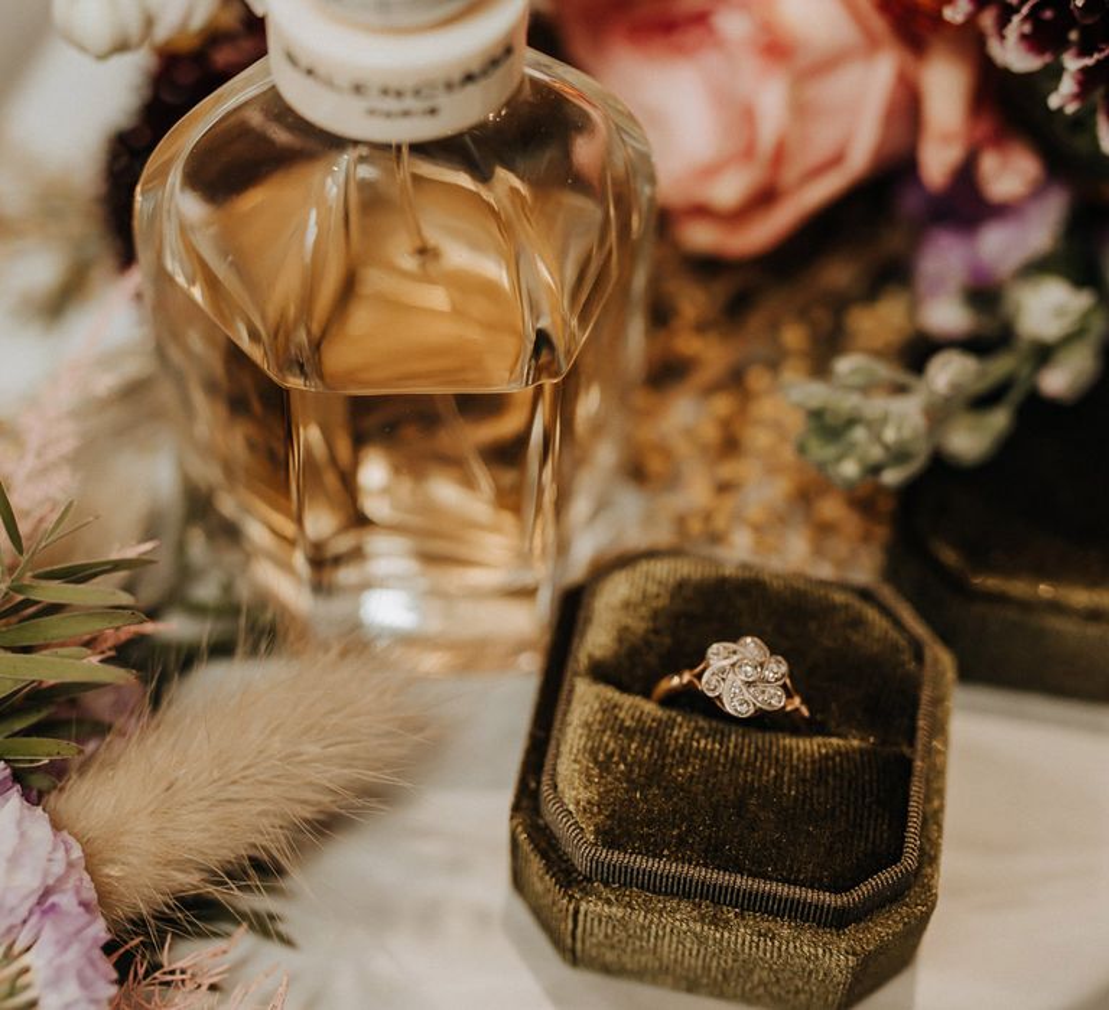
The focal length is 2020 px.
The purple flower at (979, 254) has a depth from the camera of 31 centimetres.
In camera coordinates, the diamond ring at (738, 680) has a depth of 26 centimetres.
